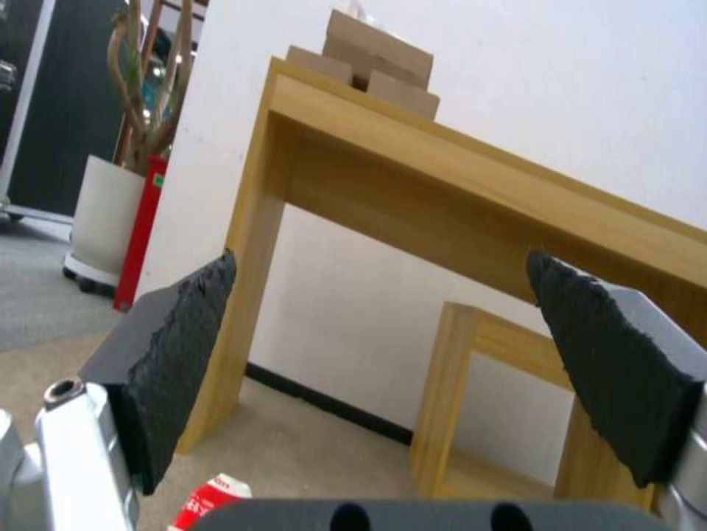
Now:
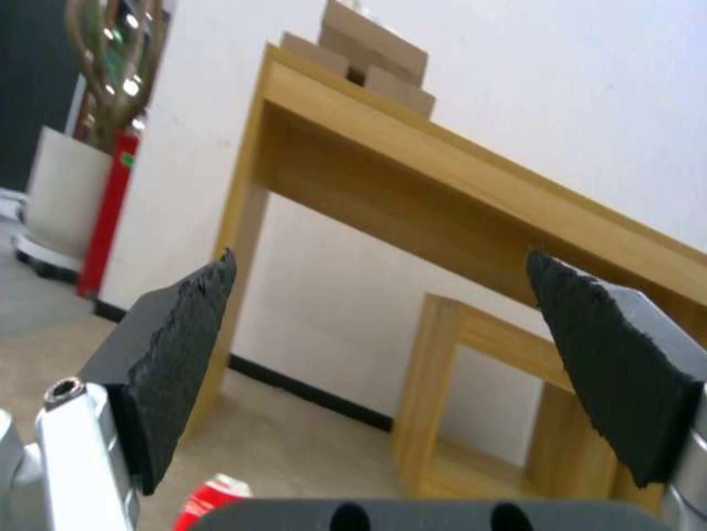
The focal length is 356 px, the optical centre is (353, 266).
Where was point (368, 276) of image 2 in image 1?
[386, 285]
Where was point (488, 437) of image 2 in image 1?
[516, 454]
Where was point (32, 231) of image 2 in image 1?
[76, 250]
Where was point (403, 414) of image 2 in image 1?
[422, 425]
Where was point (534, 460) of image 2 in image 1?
[566, 480]
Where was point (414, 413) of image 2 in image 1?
[431, 424]
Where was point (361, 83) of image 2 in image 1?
[364, 89]
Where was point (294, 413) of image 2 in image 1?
[310, 422]
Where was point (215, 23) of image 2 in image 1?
[236, 48]
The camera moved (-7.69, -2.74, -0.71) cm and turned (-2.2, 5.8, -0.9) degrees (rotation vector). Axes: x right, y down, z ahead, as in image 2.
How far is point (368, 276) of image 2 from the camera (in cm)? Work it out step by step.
Match in image 1: (386, 285)
Lens distortion: small
With the camera's turn undone = (386, 285) rotated by (2.2, -5.8, 0.9) degrees = (350, 271)
Shift in x = 350 - 368 = -18 px
Pixels from centre = 350 - 353 = -3 px
Depth = (focal length · move right - pixels from centre · move ahead) / shift = (356 · (-7.69) - (-3) · (-0.71)) / (-18) = (-2737.64 - 2.13) / (-18) = -2739.77 / (-18) = 152.2 cm
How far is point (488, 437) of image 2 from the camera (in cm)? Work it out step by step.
Match in image 1: (516, 454)
Lens distortion: small, but non-square pixels can throw off triangulation
Depth ≈ 152.8 cm
